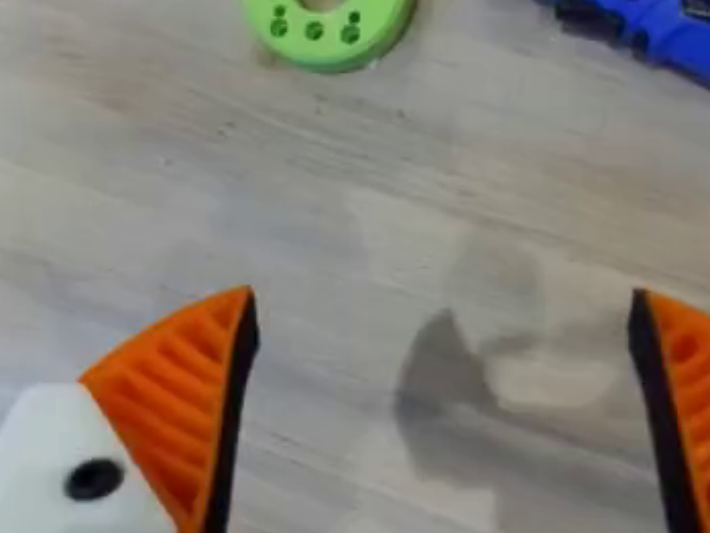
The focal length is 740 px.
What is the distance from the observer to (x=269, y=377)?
400 millimetres

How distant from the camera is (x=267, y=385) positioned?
0.400 metres

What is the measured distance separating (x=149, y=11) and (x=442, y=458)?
293mm

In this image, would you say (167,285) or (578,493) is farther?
(167,285)

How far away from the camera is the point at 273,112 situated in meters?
0.410

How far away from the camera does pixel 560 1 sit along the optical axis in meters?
0.350

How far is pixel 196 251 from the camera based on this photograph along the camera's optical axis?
16.38 inches

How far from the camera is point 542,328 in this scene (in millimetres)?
366

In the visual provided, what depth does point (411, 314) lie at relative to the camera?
1.257ft

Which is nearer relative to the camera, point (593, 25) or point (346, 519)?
point (593, 25)

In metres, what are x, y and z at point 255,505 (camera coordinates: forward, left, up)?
(0.397, 0.052, -0.126)

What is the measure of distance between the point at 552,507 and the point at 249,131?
0.253m

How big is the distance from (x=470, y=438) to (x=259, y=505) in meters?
0.118

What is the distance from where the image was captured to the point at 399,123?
1.286ft

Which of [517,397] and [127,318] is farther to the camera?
[127,318]

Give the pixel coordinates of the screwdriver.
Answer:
(678, 25)

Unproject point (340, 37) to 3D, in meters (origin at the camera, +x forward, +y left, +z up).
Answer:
(0.381, 0.006, 0.116)

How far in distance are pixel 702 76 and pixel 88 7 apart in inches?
13.17
